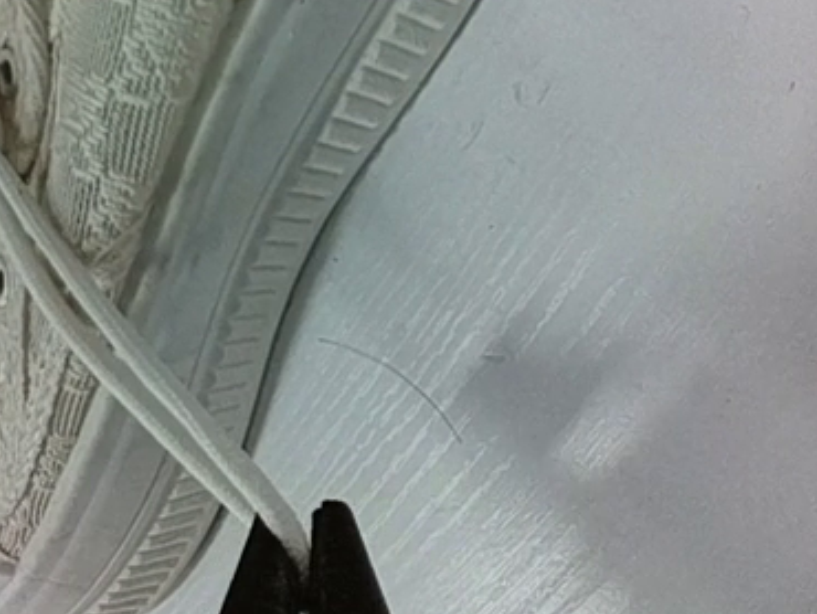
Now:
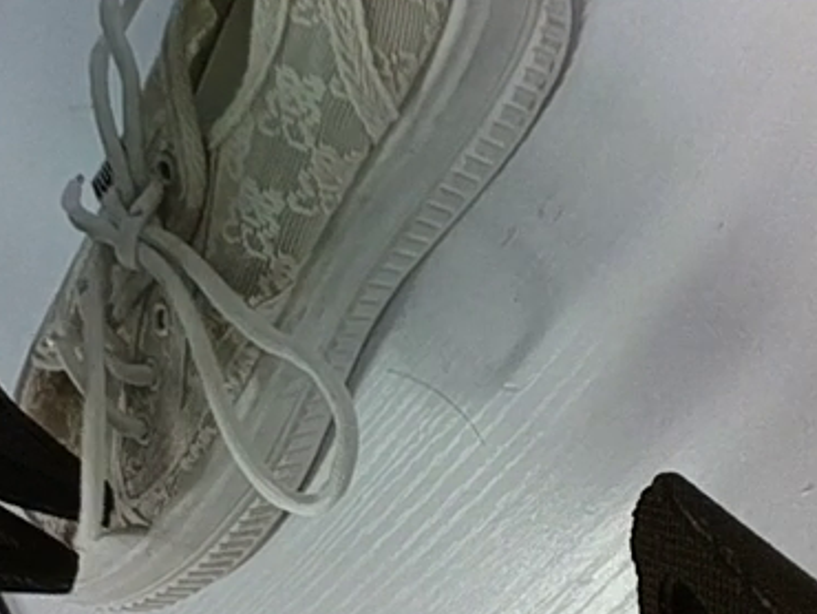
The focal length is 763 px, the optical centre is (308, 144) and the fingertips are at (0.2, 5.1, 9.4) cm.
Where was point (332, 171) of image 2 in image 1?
[170, 33]
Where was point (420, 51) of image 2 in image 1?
out of view
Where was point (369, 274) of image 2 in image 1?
[274, 200]
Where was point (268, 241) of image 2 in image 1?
[93, 153]
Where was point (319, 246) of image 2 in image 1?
[175, 157]
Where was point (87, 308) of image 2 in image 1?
out of view
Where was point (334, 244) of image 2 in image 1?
[200, 152]
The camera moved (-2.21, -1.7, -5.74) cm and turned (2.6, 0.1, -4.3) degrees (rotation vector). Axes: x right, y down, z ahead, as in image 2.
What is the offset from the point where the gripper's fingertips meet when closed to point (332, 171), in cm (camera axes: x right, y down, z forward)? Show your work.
Same point in image 1: (170, 33)
Lens distortion: small
Without the rotation = (170, 33) rotated by (-2.6, -0.1, 4.3) degrees = (177, 58)
Disparity in x = 177 − 332 = -155 px
Pixels from centre = 177 − 308 = -131 px
Depth = (focal length × move right − pixels from centre × move ahead) / disparity = (763 × (-2.21) − (-131) × (-5.74)) / (-155) = (-1686.23 − 751.94) / (-155) = -2438.17 / (-155) = 15.7 cm
Right of the camera = (x − centre x) × depth / focal length = (332 − 308) × 15.7 / 763 = 0.5 cm
Down from the camera = (y − centre y) × depth / focal length = (171 − 144) × 15.7 / 763 = 0.6 cm
Offset = (right, down, depth) − fingertips = (0.5, 0.6, 15.7) − (0.2, 5.1, 9.4) = (0.3, -4.5, 6.3) cm
Would closing now pinch that exact spot? no
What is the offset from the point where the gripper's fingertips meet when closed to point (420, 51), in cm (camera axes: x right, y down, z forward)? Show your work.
Same point in image 1: out of view, so can't triangulate
Depth by eye ≈ 15.5 cm
Right of the camera = (x − centre x) × depth / focal length = (420 − 308) × 15.5 / 763 = 2.3 cm
Down from the camera = (y − centre y) × depth / focal length = (51 − 144) × 15.5 / 763 = -1.9 cm
Offset = (right, down, depth) − fingertips = (2.3, -1.9, 15.5) − (0.2, 5.1, 9.4) = (2.1, -7.0, 6.1) cm
Would closing now pinch that exact spot? no
